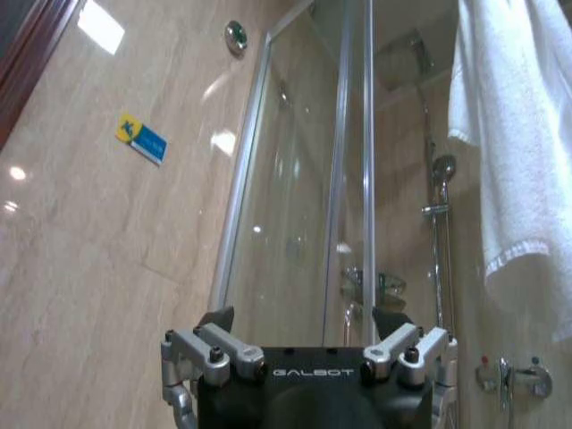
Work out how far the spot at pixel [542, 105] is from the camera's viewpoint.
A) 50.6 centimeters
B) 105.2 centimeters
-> A) 50.6 centimeters
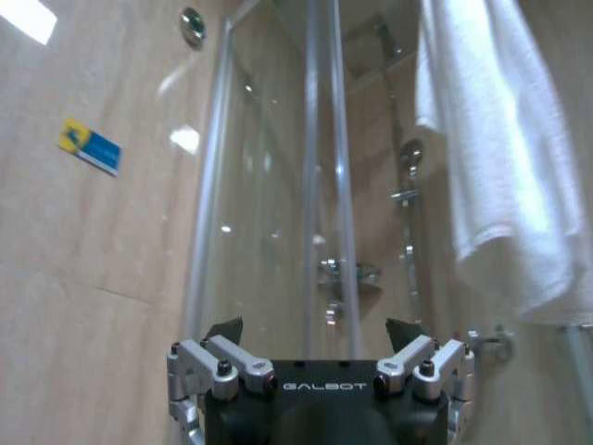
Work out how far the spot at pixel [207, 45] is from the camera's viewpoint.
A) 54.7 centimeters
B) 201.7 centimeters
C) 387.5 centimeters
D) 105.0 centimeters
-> D) 105.0 centimeters
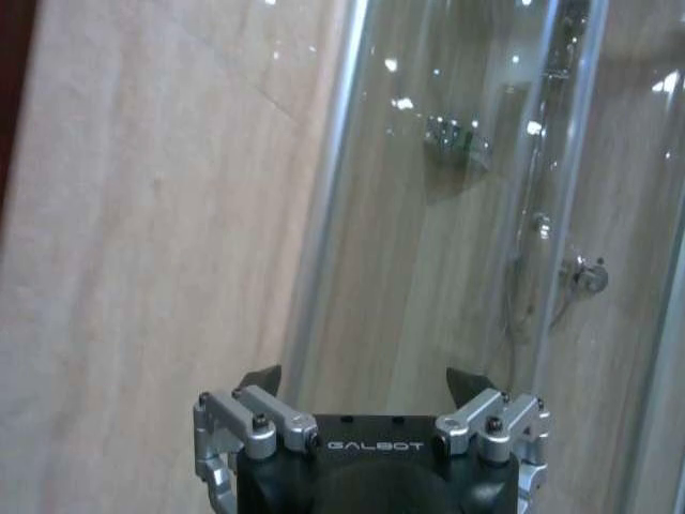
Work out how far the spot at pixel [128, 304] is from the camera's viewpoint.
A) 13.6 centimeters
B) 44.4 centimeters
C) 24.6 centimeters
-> B) 44.4 centimeters
